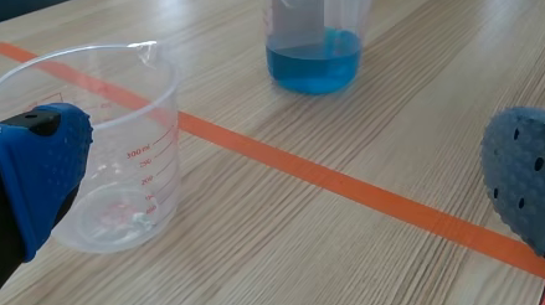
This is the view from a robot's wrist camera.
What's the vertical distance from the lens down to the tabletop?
189mm
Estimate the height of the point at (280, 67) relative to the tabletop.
25mm
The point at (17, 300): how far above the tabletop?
0mm
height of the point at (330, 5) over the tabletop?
77mm
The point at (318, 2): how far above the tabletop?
80mm
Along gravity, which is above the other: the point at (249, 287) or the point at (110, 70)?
The point at (110, 70)
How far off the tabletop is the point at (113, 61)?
81mm
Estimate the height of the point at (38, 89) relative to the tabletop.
73mm
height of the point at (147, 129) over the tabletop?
74mm
